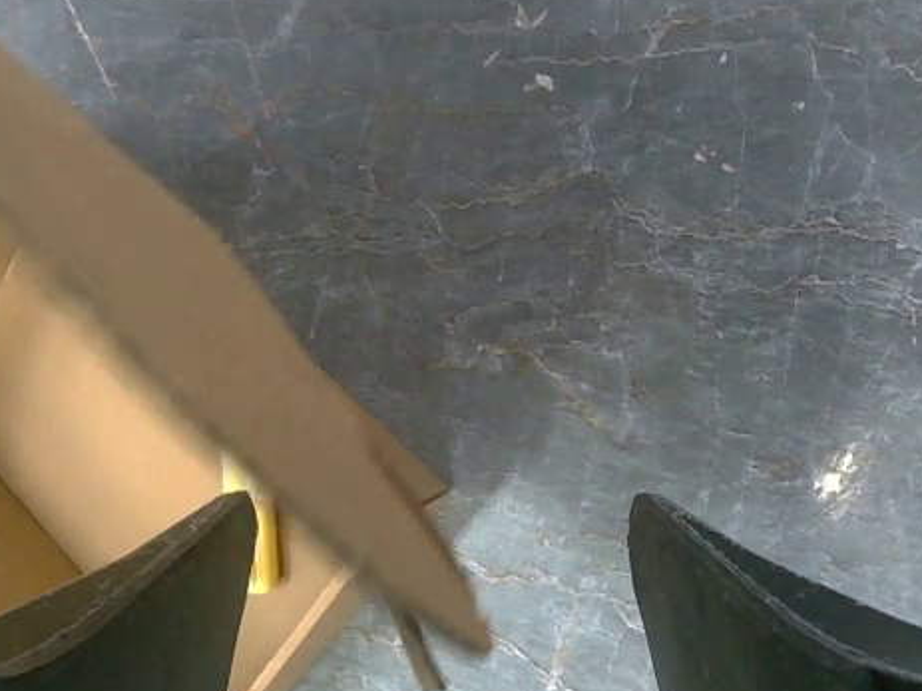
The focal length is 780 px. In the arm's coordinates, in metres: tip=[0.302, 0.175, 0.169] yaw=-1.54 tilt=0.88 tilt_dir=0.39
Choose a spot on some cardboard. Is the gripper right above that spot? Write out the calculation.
Cardboard: at (62, 347)
Spot straight below the gripper: (605, 437)
Error right in the picture ≈ -0.274 m
Error up in the picture ≈ 0.037 m
Picture right, in the arm's axes = (cos(yaw), sin(yaw)) = (cos(-1.54), sin(-1.54)) = (0.031, -1.000)
Picture up, in the arm's axes = (-sin(yaw), cos(yaw)) = (1.000, 0.031)
Move = error right × picture right + error up × picture up = -0.274 × (0.031, -1.000) + 0.037 × (1.000, 0.031) = (0.029, 0.275) m
New position = tip + move = (0.302, 0.175) + (0.029, 0.275) = (0.331, 0.450) m
Length of the move = √(0.029² + 0.275²) = 0.277 m
Lined up (within 0.02 m)? 0.277 ≥ 0.02, so no
